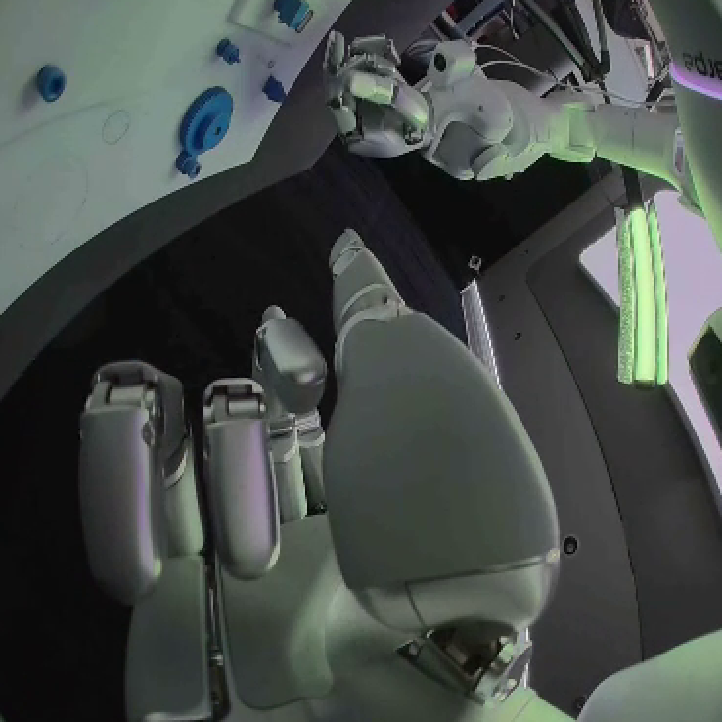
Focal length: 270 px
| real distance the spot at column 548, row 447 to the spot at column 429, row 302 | 1.13 metres |
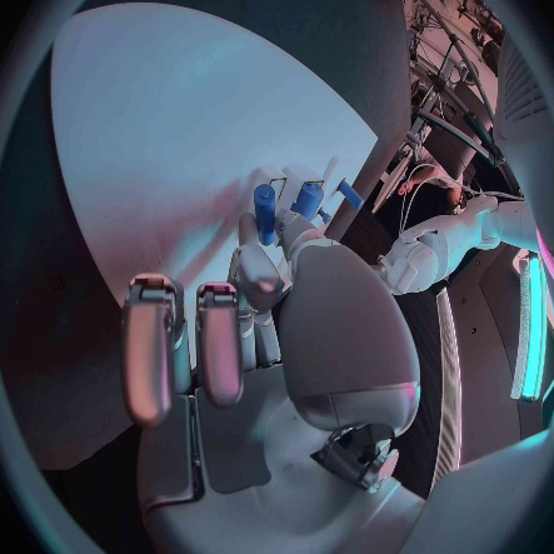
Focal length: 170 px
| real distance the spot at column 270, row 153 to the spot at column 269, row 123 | 0.02 metres |
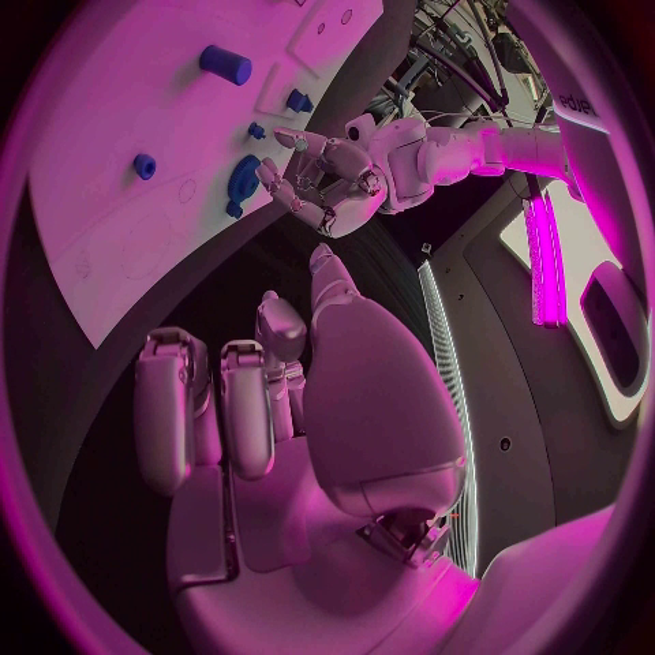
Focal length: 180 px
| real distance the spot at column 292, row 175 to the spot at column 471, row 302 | 1.98 metres |
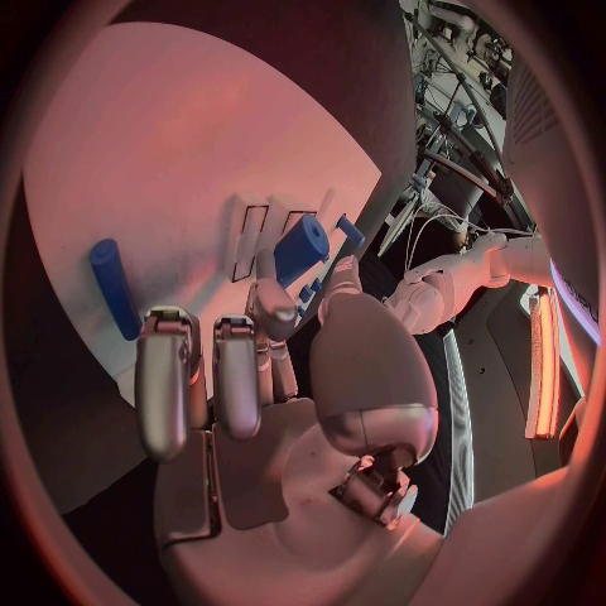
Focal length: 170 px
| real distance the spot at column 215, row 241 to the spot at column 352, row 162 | 0.17 metres |
